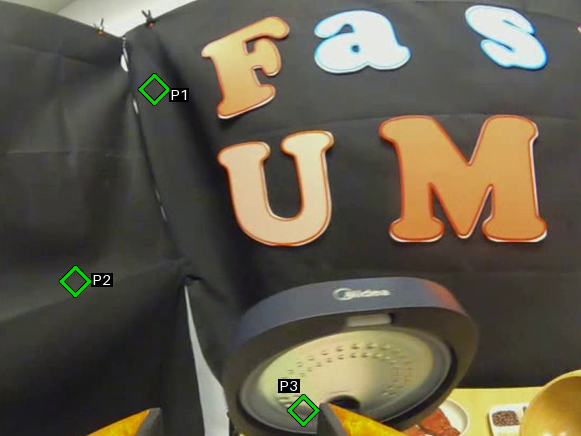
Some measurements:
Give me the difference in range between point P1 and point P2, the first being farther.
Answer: 14.7 in
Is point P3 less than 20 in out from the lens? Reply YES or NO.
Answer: YES
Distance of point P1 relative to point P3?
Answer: 45.2 in
